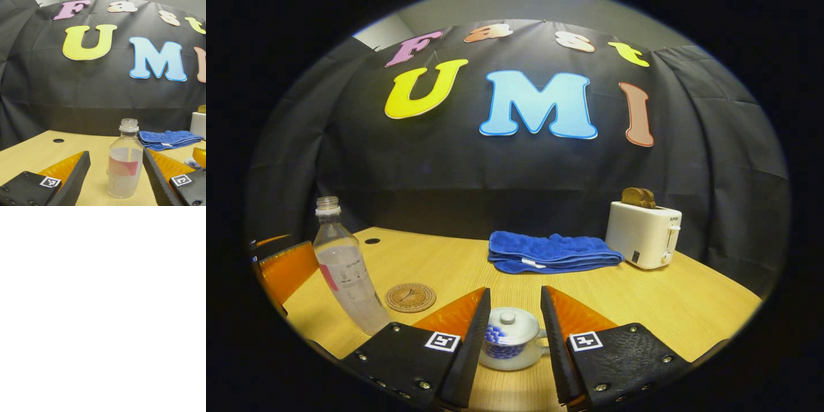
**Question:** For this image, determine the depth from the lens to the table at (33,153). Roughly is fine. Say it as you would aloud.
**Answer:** thirty-six centimetres

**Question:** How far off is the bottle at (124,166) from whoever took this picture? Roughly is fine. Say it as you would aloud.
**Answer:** fifteen centimetres

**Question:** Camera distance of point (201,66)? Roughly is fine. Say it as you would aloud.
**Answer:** fifty-seven centimetres

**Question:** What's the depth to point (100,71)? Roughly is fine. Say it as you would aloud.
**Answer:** sixty-one centimetres

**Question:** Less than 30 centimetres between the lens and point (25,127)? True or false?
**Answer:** false

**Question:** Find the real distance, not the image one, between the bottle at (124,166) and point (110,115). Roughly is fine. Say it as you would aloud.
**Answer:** forty-seven centimetres

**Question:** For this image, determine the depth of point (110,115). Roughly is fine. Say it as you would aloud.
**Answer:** sixty-two centimetres

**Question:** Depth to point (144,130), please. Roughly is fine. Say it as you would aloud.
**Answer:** sixty-one centimetres

